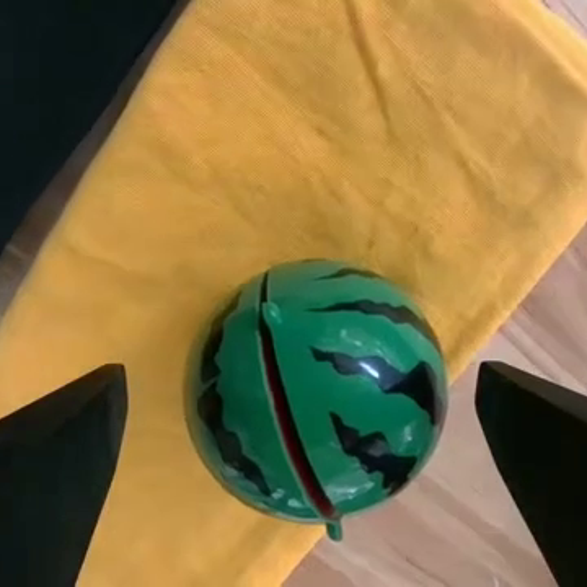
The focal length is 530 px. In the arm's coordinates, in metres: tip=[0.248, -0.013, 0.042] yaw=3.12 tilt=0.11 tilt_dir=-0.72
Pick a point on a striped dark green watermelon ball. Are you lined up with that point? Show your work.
Striped dark green watermelon ball: pixel (318, 393)
Spot straight below the gripper: (309, 384)
Gap right in the picture ≈ 0.002 m
Gap up in the picture ≈ 0.000 m
Picture right, in the arm's axes = (cos(yaw), sin(yaw)) = (cos(3.12), sin(3.12)) = (-1.000, 0.022)
Picture up, in the arm's axes = (-sin(yaw), cos(yaw)) = (-0.022, -1.000)
Move = gap right × picture right + gap up × picture up = 0.002 × (-1.000, 0.022) + 0.000 × (-0.022, -1.000) = (-0.002, 0.000) m
New position = tip + move = (0.248, -0.013) + (-0.002, 0.000) = (0.246, -0.013) m
Distance to move = √((-0.002)² + 0.000²) = 0.002 m
Lined up (within 0.02 m)? 0.002 < 0.02, so yes
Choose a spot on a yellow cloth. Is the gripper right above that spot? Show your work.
Yellow cloth: pixel (395, 136)
Spot straight below the gripper: (309, 384)
Gap right in the picture ≈ 0.021 m
Gap up in the picture ≈ 0.049 m
Picture right, in the arm's axes = (cos(yaw), sin(yaw)) = (cos(3.12), sin(3.12)) = (-1.000, 0.022)
Picture up, in the arm's axes = (-sin(yaw), cos(yaw)) = (-0.022, -1.000)
Move = gap right × picture right + gap up × picture up = 0.021 × (-1.000, 0.022) + 0.049 × (-0.022, -1.000) = (-0.022, -0.049) m
New position = tip + move = (0.248, -0.013) + (-0.022, -0.049) = (0.226, -0.062) m
Distance to move = √((-0.022)² + (-0.049)²) = 0.054 m
Lined up (within 0.02 m)? 0.054 ≥ 0.02, so no
